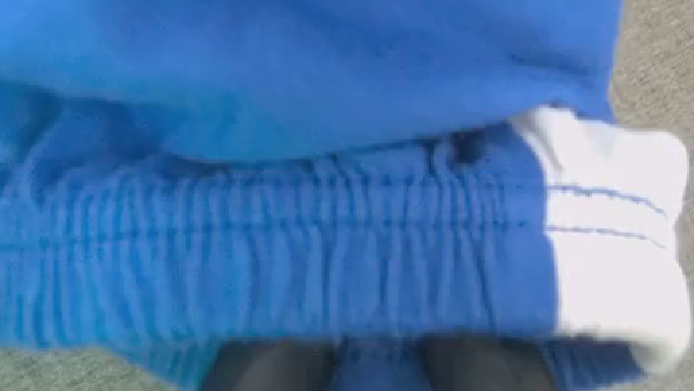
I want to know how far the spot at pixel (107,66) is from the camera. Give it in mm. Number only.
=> 69
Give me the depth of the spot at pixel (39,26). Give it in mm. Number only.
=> 69
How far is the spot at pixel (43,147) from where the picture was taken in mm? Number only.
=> 78
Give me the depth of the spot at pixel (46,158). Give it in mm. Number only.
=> 77
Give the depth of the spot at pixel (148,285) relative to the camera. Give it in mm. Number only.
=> 73
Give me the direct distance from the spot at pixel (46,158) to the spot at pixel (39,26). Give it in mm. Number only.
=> 16
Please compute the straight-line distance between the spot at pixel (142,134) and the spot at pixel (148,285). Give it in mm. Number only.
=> 17
